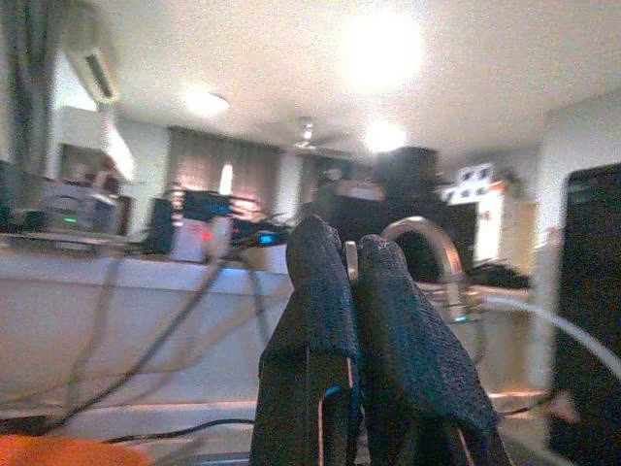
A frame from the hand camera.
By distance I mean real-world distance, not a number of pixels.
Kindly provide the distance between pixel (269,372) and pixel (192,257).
About 540 mm apart.
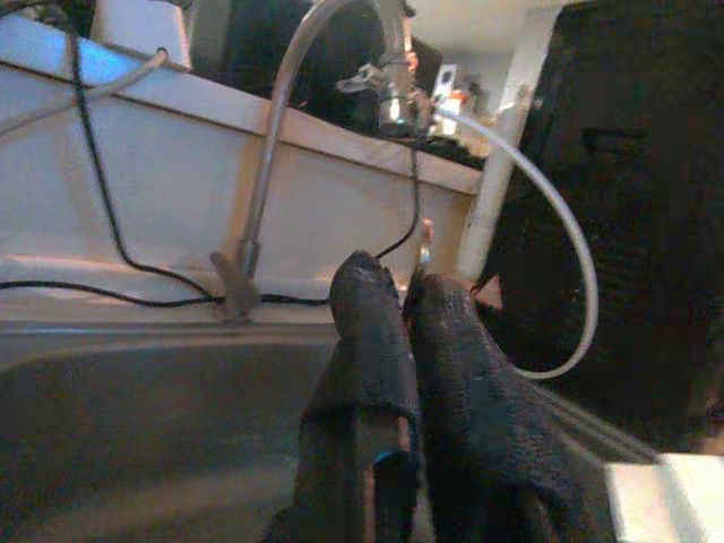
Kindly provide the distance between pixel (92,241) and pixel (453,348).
About 456 mm apart.
